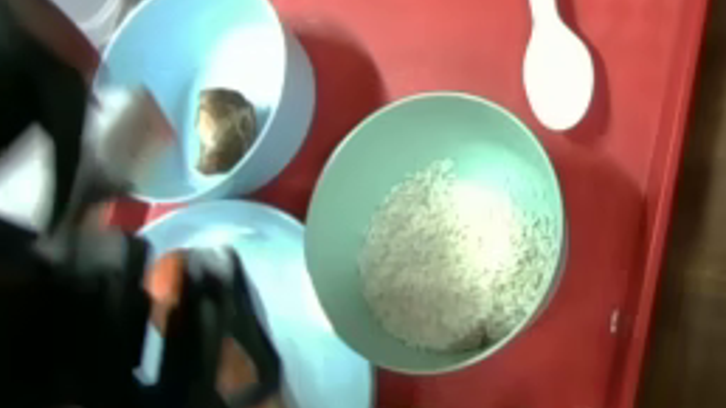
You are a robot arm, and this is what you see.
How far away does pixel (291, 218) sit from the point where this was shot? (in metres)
Approx. 0.452 m.
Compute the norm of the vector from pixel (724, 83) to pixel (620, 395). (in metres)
Approx. 0.142 m.
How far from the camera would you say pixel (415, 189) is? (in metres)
Approx. 0.427 m.
